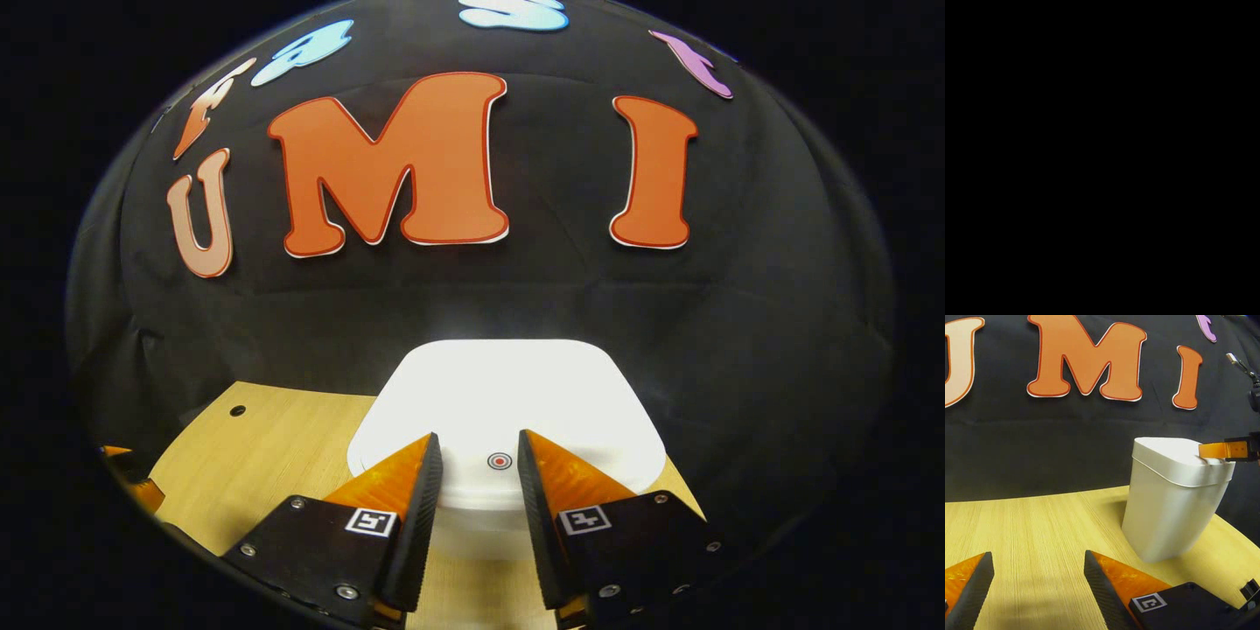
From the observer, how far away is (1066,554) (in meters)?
0.43

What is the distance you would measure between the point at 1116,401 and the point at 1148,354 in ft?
0.76

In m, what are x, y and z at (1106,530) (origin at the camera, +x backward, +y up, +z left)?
(-0.548, -0.191, -0.021)

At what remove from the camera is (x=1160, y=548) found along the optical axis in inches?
15.90

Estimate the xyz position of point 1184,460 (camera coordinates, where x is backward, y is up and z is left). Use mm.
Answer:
(-321, 24, -149)

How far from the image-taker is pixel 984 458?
17.97 inches

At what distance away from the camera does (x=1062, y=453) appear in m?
0.56

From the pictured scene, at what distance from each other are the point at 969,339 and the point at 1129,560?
28.99 inches

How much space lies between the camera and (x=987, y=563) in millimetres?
112

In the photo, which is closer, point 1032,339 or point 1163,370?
point 1032,339

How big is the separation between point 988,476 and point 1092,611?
496mm

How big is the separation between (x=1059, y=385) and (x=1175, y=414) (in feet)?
1.48

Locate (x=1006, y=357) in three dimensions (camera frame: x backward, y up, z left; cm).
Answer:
(-33.9, 32.3, 20.0)

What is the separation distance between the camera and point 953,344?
0.810 feet

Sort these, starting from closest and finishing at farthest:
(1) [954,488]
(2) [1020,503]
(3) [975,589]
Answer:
(3) [975,589]
(1) [954,488]
(2) [1020,503]

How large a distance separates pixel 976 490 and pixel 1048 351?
0.51 metres

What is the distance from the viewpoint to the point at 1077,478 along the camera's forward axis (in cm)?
63.9

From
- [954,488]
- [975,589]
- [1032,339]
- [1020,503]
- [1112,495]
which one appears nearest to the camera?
[975,589]

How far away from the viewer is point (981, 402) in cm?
37.0

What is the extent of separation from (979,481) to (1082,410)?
15.52 inches

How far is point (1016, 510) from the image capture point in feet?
1.77

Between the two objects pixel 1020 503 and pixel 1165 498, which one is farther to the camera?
pixel 1020 503
